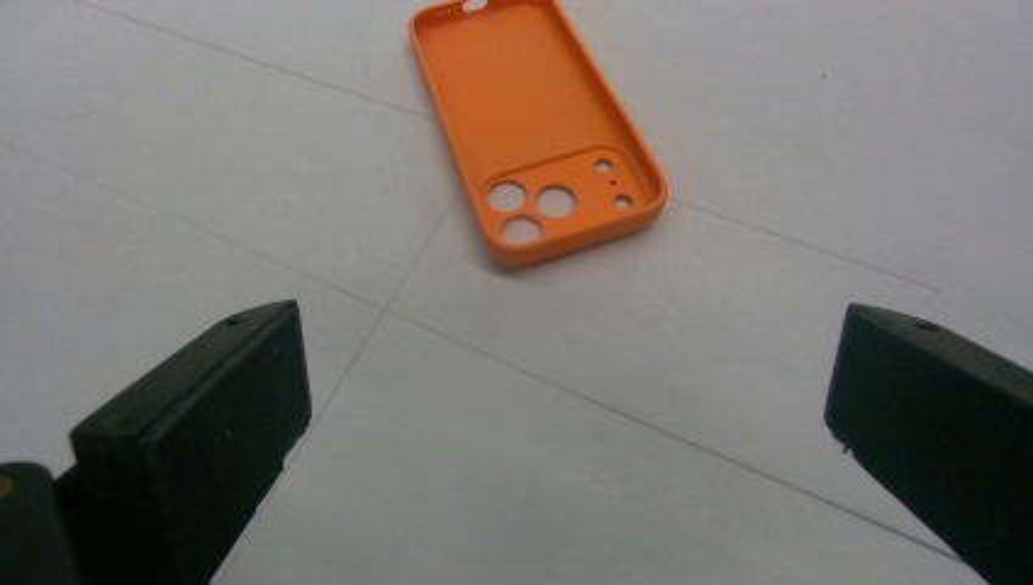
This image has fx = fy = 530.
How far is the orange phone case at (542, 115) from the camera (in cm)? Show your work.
Actual size ≈ 7.7 cm
Edge pixels: (453, 148), (609, 91)
Size in the image = √((609 − 453)² + (148 − 91)²) = 166 px
Distance = focal length × actual size / size in the image = 530 × 7.7 / 166 = 24.6 cm
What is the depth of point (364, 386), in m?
0.193
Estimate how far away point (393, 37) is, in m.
0.274
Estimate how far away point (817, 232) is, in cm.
21.3
